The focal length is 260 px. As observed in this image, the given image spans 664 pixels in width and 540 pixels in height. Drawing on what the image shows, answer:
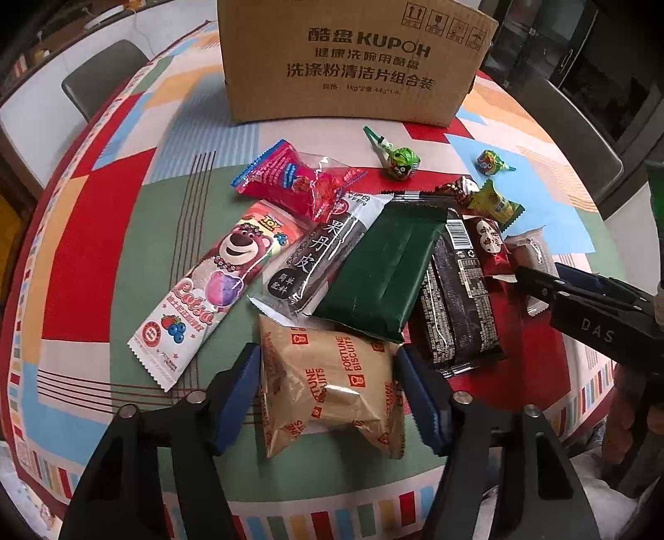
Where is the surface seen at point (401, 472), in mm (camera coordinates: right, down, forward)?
(39, 103, 107)

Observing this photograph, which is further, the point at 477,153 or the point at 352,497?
the point at 477,153

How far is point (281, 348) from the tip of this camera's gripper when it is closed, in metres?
0.036

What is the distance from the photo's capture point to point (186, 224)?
0.153m

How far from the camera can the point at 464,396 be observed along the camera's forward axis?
72mm

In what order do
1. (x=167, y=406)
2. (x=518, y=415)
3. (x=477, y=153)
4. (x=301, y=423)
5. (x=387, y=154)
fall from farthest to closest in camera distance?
(x=477, y=153) → (x=387, y=154) → (x=167, y=406) → (x=301, y=423) → (x=518, y=415)

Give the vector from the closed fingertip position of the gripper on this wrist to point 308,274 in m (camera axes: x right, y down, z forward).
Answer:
(-0.010, -0.039, 0.000)

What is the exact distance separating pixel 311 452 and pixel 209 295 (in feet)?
0.320

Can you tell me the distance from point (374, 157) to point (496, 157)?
0.126 metres

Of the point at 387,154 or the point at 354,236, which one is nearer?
the point at 354,236

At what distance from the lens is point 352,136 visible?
200 mm

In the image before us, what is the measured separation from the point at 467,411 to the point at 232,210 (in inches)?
6.67

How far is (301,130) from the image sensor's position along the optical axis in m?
0.198

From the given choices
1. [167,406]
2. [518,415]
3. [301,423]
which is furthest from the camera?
[167,406]

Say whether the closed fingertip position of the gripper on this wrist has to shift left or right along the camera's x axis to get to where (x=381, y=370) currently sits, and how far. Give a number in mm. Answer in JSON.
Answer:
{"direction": "right", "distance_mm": 22}

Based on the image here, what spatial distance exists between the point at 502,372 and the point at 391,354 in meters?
0.092

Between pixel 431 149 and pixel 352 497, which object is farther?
pixel 431 149

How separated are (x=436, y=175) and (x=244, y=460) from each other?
0.807 ft

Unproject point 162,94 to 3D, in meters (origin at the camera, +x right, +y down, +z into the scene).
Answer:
(-0.240, -0.269, 0.230)

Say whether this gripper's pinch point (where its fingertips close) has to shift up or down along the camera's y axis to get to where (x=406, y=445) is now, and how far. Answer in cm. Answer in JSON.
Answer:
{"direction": "down", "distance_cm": 5.4}

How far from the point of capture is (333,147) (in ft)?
0.629

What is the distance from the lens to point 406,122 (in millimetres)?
221

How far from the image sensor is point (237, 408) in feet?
0.261

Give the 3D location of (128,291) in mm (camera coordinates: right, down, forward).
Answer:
(-132, 6, 130)

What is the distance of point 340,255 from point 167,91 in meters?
0.366

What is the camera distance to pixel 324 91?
0.579 feet

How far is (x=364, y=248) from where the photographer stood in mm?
138
